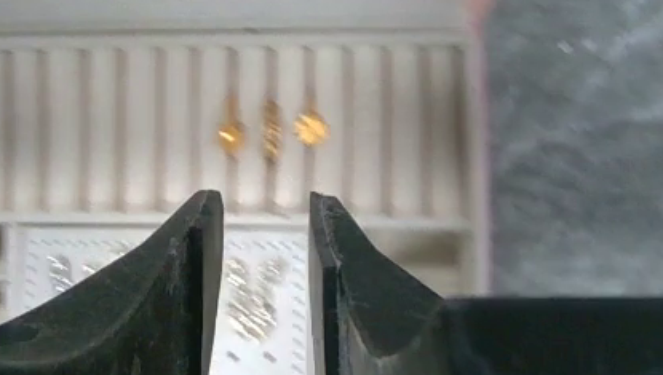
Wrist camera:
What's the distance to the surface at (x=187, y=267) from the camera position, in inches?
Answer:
Maybe 4.4 in.
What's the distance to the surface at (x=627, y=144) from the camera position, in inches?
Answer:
It's about 12.1 in away.
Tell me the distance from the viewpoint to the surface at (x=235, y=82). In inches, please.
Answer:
It's about 9.6 in away.
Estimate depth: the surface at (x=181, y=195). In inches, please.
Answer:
That's 9.6 in.
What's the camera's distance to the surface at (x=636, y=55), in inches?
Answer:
I'd say 12.1 in.
